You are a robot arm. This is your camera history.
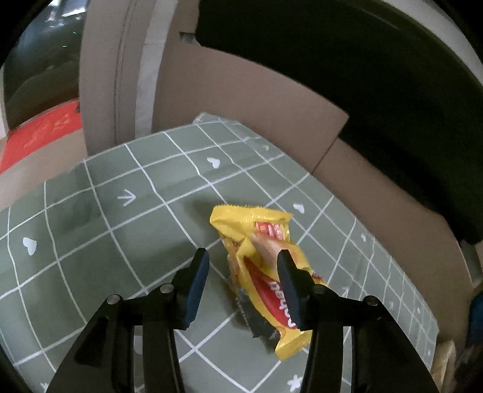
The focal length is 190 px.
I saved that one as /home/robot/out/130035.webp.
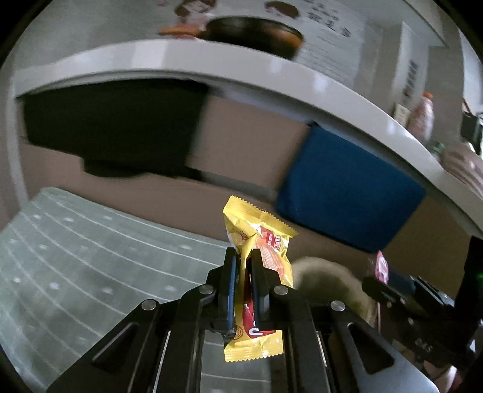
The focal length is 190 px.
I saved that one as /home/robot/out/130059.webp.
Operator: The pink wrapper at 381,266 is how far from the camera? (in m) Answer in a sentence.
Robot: It's about 0.142 m away.
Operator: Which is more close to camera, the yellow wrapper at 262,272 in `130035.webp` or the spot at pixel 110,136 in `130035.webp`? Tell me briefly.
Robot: The yellow wrapper at 262,272 in `130035.webp`, I think.
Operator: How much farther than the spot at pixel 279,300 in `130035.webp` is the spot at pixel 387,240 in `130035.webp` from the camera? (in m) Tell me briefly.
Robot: About 0.119 m further away.
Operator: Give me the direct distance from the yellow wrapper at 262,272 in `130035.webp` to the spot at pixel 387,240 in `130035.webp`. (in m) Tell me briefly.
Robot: Close to 0.240 m.
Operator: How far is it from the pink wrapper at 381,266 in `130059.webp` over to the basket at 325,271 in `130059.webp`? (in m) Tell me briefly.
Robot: Around 0.243 m, point to point.
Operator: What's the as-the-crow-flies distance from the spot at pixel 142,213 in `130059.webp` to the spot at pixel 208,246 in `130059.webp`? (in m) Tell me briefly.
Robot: Approximately 0.163 m.
